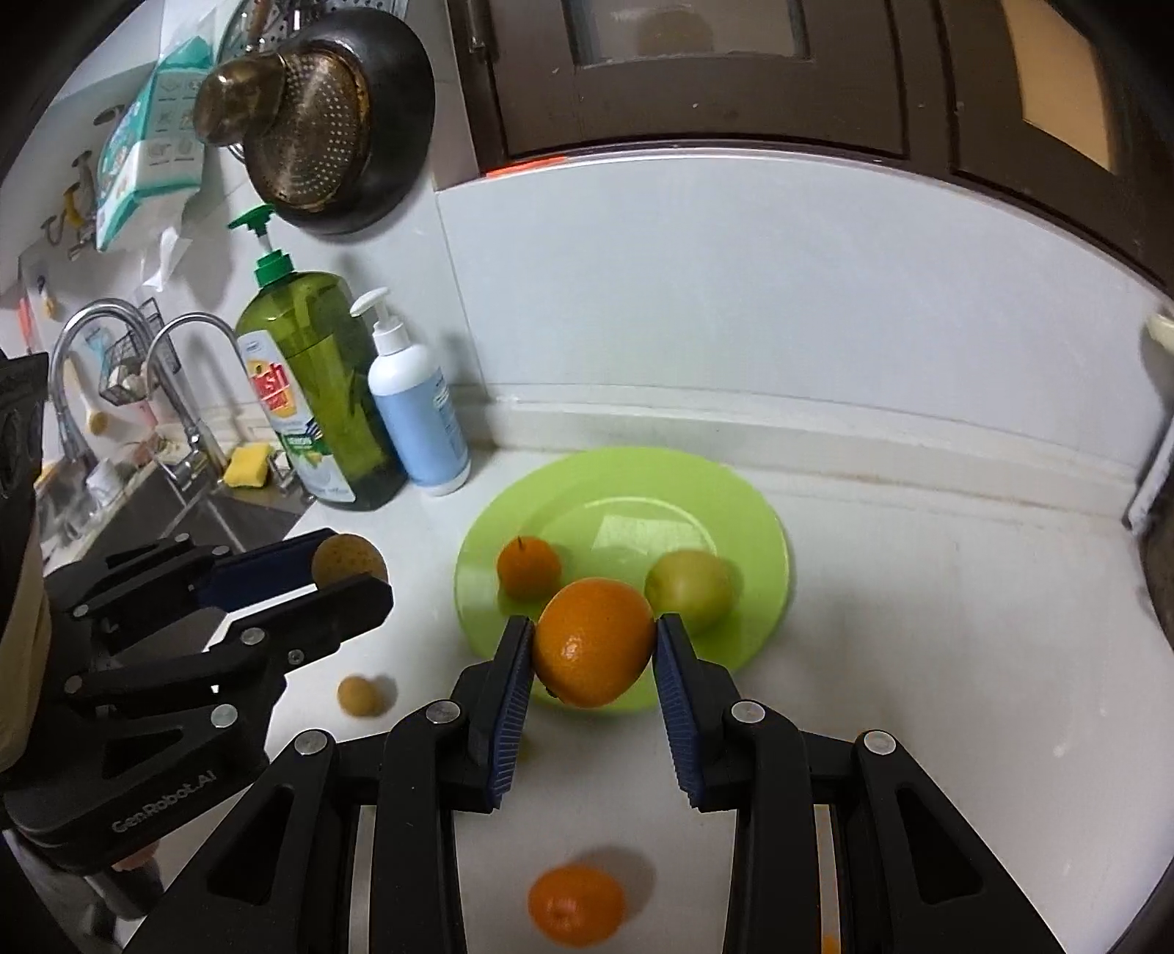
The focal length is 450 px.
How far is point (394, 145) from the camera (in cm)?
23.3
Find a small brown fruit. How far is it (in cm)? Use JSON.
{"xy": [360, 694], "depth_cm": 23.1}
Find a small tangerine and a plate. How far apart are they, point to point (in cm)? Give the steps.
Small tangerine: pixel (527, 565), depth ≈ 27.3 cm
Plate: pixel (756, 529), depth ≈ 29.3 cm
Offset in the image plane ≈ 15.2 cm
Depth offset = 29.3 − 27.3 = 2.0 cm
Distance = √(offset in the image plane² + depth offset²) = √(15.2² + 2.0²) = 15.3 cm
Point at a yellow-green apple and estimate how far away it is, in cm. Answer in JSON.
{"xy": [690, 581], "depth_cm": 23.4}
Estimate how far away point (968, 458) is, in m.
0.284
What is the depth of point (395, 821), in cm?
5.0
